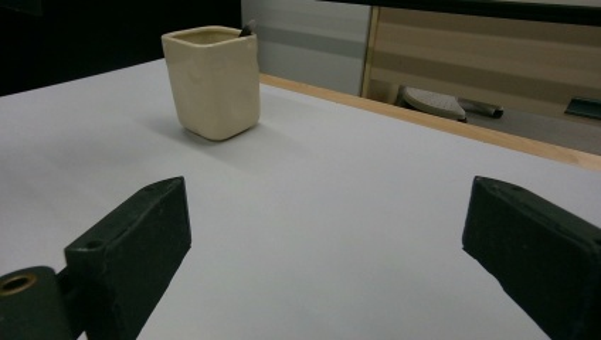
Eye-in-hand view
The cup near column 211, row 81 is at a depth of 0.308m.
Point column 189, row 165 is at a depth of 0.314m.
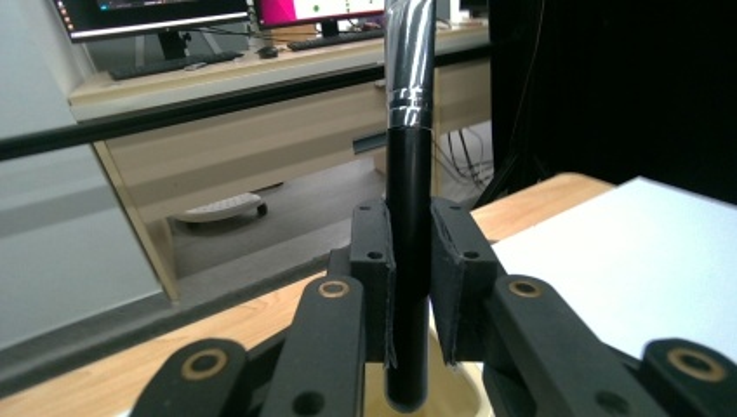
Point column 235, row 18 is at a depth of 1.500m.
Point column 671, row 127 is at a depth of 1.034m.
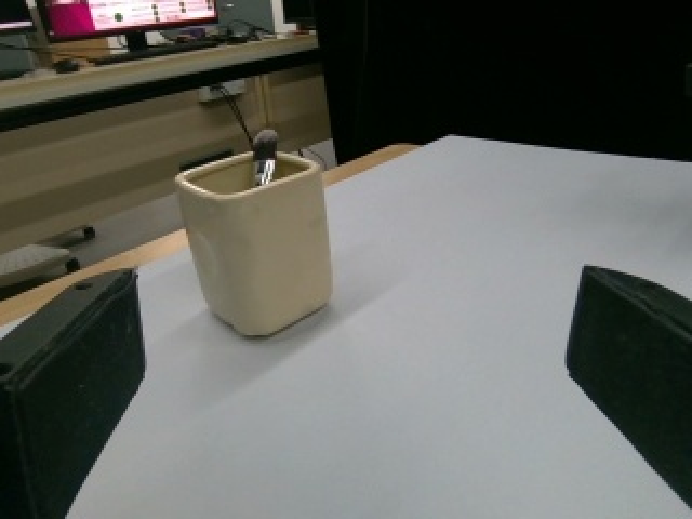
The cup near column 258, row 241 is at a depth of 0.286m.
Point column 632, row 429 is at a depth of 0.082m.
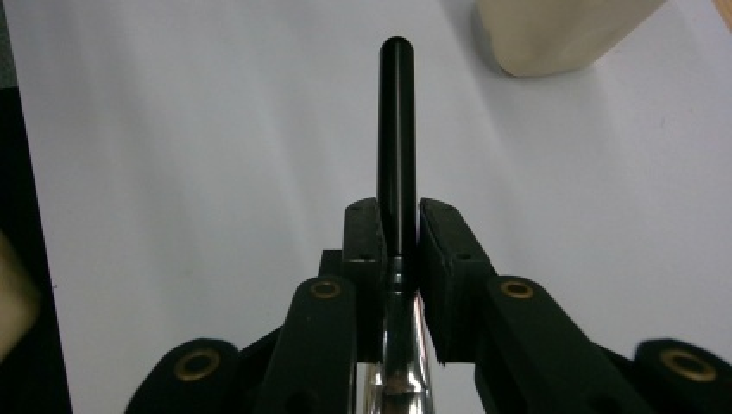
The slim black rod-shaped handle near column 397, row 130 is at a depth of 0.093m.
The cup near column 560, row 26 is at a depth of 0.208m.
